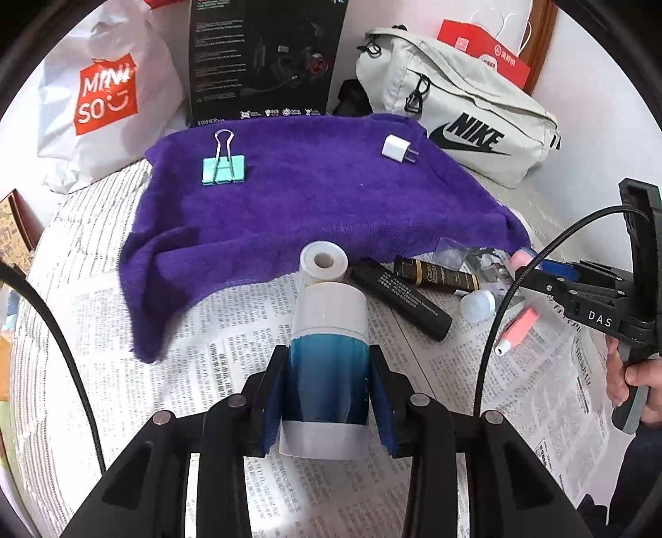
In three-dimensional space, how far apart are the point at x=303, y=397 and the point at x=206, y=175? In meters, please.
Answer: Estimated: 0.220 meters.
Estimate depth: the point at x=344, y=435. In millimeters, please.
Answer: It's about 79 millimeters away.
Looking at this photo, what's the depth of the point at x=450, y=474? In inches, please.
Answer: Its depth is about 1.7 inches.
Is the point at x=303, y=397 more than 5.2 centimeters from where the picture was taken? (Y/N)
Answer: Y
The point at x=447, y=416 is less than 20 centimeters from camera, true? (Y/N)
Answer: Y
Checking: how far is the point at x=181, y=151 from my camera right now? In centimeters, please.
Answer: The depth is 21.2 centimeters.
